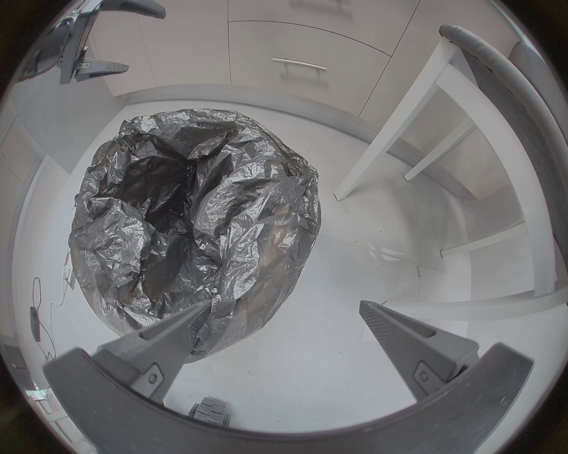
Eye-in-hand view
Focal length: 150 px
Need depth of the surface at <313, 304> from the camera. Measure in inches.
12.7 in.

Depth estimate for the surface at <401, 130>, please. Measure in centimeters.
19.1 cm.

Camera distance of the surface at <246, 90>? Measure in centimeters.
45.0 cm.

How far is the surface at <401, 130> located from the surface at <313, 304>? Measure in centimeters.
38.6 cm.

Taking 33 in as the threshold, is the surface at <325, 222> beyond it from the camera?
No.

